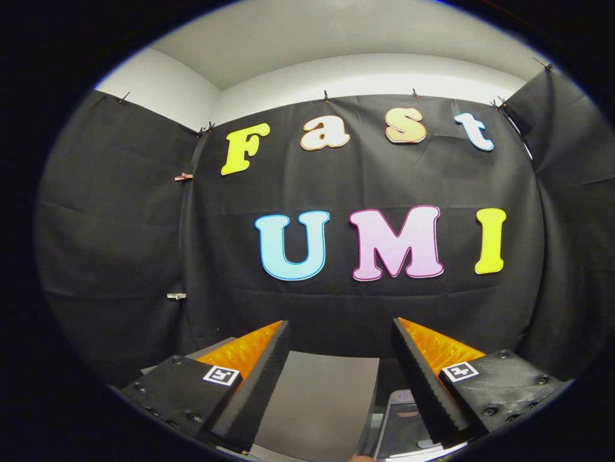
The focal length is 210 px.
What is the direct line distance between the surface at (477, 247) and the surface at (394, 299) in mm? Just the number.
430
How much more remote from the camera is the surface at (259, 169) than the surface at (477, 247) in mm? Just the number.
368
Which of the surface at (302, 98) and the surface at (480, 287) is at the greater distance from the camera?
surface at (302, 98)
Is the separation between the surface at (435, 206) and the camera under 300 millimetres? True or false?
False.
How far apart, point to point, are the surface at (302, 98) and the surface at (259, 169) in mm? Just the number.
591
please estimate depth for the surface at (394, 299)
Report lengths in mm. Just the number.
719
Find out if the surface at (461, 162) is farther than 410 millimetres from the camera
True or false?
True.
distance the surface at (480, 287) and the surface at (435, 206)
Report lengths in mm. Just the number.
445
